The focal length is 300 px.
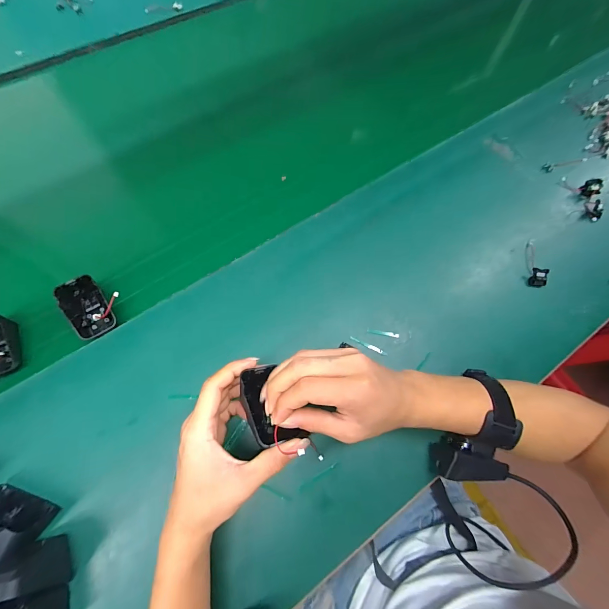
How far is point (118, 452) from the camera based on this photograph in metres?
0.33

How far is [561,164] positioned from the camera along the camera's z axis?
1.571 feet

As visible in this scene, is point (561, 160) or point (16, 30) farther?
point (16, 30)

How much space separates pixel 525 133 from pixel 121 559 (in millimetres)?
793

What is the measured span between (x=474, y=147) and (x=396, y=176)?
0.14 meters

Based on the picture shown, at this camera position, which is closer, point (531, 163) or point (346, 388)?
point (346, 388)

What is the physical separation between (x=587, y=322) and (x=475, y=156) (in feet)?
0.94

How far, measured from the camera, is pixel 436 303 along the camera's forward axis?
40.5cm

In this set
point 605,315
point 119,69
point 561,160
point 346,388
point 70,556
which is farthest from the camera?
point 119,69

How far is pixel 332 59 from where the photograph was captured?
0.56m

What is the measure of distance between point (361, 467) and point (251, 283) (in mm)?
256

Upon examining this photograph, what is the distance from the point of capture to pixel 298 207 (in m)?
0.45

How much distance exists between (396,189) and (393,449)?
0.35 metres

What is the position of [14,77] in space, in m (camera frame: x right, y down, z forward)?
(-0.509, -0.399, 0.535)

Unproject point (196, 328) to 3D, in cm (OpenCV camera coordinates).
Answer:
(-13.5, 3.0, 38.2)

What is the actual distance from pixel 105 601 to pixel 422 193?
60.2 cm

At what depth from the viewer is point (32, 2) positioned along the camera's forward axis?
58.4cm

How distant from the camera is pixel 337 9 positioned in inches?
24.30

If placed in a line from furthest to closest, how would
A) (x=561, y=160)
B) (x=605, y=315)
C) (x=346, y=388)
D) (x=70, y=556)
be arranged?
1. (x=561, y=160)
2. (x=605, y=315)
3. (x=70, y=556)
4. (x=346, y=388)

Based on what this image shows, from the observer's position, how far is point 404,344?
0.38 meters

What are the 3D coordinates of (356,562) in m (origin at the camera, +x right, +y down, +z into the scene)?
(0.067, 0.333, 0.392)

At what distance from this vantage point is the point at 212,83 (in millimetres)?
542

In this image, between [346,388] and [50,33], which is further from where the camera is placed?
[50,33]
